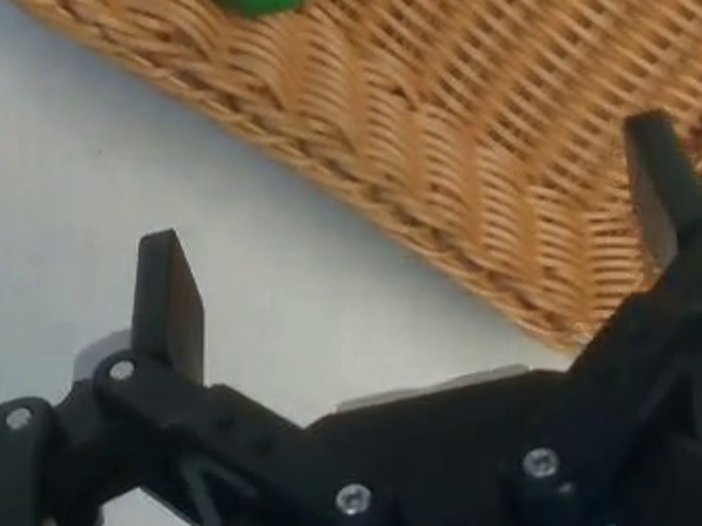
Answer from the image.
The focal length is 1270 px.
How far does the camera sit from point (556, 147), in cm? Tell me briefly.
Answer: Looking through the camera, point (556, 147) is about 43.4 cm away.
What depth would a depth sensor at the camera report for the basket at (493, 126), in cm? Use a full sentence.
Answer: From where the picture was taken, the basket at (493, 126) is about 42.8 cm away.
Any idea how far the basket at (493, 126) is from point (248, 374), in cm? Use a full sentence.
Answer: The straight-line distance between the basket at (493, 126) and point (248, 374) is 12.5 cm.
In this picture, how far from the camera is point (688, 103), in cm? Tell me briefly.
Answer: The photo places point (688, 103) at a depth of 43.4 cm.
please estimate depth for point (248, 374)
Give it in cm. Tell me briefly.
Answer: The range from the camera to point (248, 374) is 46.6 cm.
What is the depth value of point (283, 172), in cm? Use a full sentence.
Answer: Seen from the camera, point (283, 172) lies at a depth of 43.6 cm.
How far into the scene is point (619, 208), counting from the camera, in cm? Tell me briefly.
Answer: Along the camera's viewing axis, point (619, 208) is 44.4 cm out.
